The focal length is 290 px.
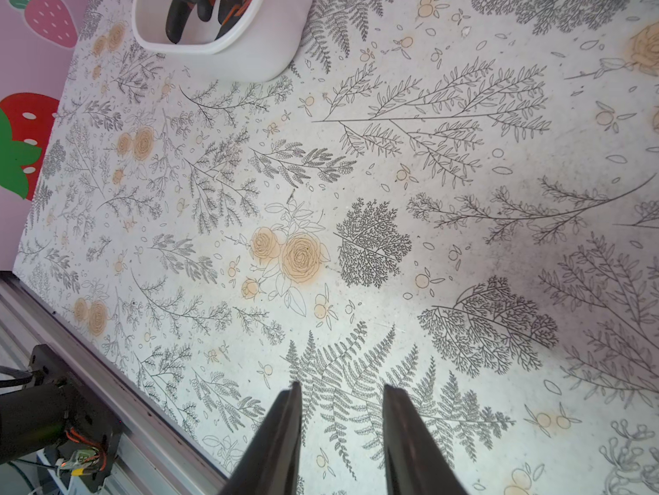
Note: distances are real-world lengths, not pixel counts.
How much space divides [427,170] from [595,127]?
9.5cm

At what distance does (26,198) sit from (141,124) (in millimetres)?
340

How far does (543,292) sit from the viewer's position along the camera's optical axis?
16.9cm

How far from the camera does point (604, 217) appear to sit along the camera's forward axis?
15.9 centimetres

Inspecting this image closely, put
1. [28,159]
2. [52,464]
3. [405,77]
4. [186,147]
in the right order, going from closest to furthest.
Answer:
1. [405,77]
2. [186,147]
3. [52,464]
4. [28,159]

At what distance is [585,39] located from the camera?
170 mm

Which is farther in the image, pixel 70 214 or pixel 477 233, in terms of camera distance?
pixel 70 214

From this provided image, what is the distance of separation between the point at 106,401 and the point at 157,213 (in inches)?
8.04

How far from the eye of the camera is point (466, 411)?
0.181m

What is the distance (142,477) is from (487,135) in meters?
0.421

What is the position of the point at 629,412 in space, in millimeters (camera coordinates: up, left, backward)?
(-79, -155, -148)

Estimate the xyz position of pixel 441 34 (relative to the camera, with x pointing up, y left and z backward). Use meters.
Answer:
(0.146, -0.083, -0.210)

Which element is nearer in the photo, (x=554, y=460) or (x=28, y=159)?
(x=554, y=460)

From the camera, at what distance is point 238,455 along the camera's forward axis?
25.4 centimetres

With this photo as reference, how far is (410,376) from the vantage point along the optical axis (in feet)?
0.647

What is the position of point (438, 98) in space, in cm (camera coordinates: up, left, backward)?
(10.0, -7.9, -20.7)

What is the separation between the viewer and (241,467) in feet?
0.218

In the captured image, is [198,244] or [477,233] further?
[198,244]

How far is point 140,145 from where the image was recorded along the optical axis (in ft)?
1.201

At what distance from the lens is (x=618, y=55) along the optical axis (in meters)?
0.162

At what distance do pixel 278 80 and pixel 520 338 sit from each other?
0.276 metres

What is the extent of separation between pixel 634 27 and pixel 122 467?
53.7cm

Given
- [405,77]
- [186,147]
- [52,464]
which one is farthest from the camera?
[52,464]
